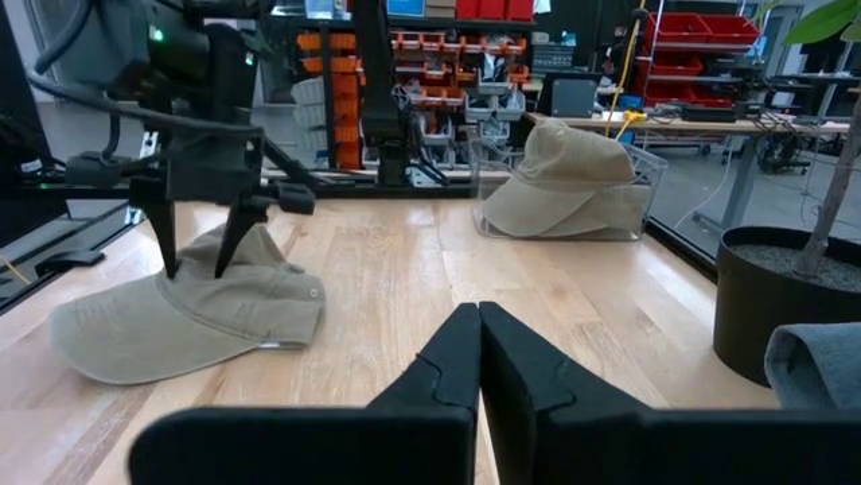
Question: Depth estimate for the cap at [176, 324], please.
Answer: 33.7 centimeters

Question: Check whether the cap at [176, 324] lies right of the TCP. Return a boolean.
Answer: false

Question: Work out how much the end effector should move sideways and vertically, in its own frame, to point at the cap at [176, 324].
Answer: 21.1 centimeters to the left, 12.0 centimeters down

